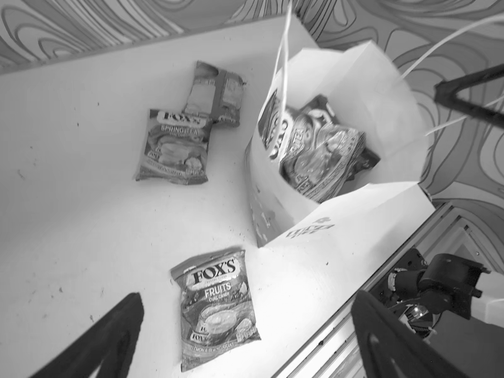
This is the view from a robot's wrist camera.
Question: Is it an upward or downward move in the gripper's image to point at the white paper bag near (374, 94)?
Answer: Camera frame says up.

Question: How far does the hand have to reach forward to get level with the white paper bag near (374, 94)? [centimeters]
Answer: Something like 24.8 cm.

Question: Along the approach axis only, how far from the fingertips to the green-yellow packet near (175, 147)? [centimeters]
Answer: About 34.0 cm, forward only.

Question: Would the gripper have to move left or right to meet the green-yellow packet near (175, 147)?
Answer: That's left.

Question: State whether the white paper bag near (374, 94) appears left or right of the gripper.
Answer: I'd say right.

